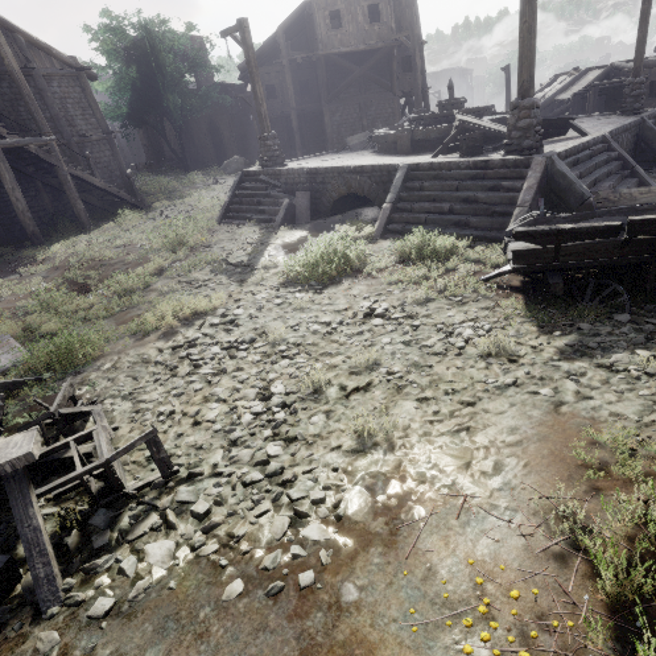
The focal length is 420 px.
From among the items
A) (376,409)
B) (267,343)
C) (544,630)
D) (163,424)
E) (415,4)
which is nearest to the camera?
(544,630)

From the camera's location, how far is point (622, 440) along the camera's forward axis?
3627mm

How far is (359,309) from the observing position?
7.24 meters

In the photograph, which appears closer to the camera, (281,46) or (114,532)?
(114,532)

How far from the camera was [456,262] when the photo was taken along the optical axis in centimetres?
799

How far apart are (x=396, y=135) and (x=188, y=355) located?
451 inches

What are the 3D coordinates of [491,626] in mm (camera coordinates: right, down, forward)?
(1005, 1828, 2465)

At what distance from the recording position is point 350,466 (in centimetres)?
403

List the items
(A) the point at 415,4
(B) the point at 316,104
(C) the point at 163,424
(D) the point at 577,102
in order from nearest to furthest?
(C) the point at 163,424 < (D) the point at 577,102 < (A) the point at 415,4 < (B) the point at 316,104

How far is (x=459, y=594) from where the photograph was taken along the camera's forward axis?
2.77m

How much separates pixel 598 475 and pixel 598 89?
28297mm

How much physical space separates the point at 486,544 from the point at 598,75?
32431mm

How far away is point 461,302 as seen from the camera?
6.73 meters

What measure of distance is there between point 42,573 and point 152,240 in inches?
480

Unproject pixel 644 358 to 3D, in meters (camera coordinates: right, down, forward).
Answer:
(3.58, 0.35, 4.45)

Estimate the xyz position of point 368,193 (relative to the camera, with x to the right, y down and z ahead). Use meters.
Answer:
(1.28, -4.05, 12.79)

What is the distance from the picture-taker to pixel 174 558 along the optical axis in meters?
3.51

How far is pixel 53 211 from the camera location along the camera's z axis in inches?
828

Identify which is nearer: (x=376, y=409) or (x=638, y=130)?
(x=376, y=409)

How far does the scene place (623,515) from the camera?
118 inches

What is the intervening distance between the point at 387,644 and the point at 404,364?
329cm

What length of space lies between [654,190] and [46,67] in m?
25.1
